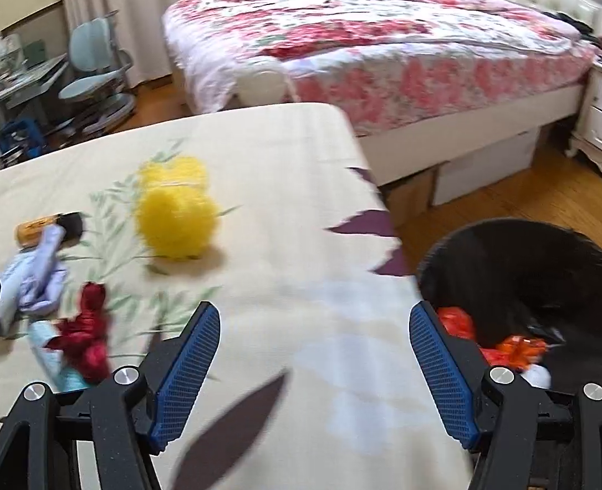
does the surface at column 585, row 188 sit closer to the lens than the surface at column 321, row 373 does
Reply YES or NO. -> NO
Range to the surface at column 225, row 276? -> 209 mm
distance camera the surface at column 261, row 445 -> 138 mm
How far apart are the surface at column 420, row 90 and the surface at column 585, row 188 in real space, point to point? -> 1122 mm
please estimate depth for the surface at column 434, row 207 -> 1167 mm
